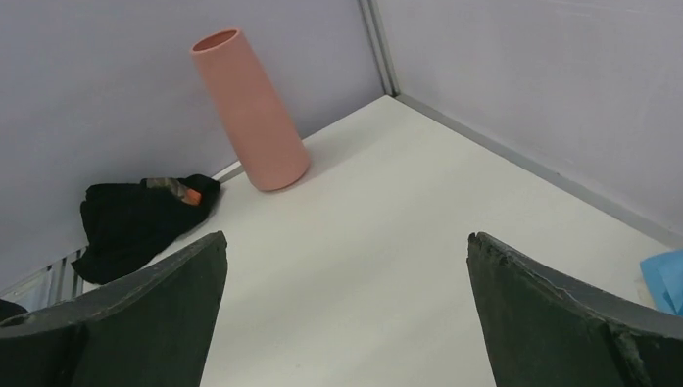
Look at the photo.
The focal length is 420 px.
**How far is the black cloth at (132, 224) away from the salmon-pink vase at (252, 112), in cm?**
30.3 centimetres

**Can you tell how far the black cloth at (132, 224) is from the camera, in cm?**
76.1 centimetres

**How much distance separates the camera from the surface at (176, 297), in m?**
0.107 metres

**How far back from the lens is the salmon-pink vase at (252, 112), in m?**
0.691 metres

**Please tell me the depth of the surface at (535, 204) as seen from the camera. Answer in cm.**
56.6 centimetres

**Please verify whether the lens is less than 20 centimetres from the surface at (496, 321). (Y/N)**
Y

